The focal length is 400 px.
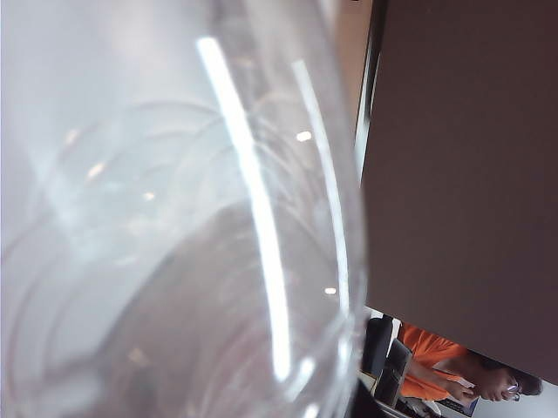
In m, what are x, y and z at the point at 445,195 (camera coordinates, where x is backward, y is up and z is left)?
(-0.486, 0.015, -0.198)

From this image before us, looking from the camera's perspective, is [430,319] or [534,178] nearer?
[534,178]

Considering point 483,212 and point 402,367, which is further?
point 402,367

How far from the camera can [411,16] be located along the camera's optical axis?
44.2cm

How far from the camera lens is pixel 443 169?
47.7 centimetres

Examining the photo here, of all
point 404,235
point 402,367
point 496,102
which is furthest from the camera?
point 402,367

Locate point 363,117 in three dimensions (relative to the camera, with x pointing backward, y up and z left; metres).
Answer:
(-0.549, 0.124, -0.110)

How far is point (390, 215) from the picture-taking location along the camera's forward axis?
54.2cm

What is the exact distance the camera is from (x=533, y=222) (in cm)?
44.0

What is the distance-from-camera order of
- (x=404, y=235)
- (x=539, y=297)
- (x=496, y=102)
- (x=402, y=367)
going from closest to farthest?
(x=496, y=102)
(x=539, y=297)
(x=404, y=235)
(x=402, y=367)

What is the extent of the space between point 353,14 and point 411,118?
0.450ft

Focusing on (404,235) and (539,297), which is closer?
(539,297)

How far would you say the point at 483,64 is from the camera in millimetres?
415

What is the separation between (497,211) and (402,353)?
2.970ft

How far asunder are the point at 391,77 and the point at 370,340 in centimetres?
62.4

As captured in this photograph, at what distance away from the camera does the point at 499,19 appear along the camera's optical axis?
39.3 cm

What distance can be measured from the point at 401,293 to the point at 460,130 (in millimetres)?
248

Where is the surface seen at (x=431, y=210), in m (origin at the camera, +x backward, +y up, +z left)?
(-0.504, -0.003, -0.186)

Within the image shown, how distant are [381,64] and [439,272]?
0.910ft

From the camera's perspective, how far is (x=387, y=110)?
19.44 inches

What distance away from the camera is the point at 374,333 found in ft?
2.96

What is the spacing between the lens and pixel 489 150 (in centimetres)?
43.9

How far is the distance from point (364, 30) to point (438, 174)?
0.19 meters
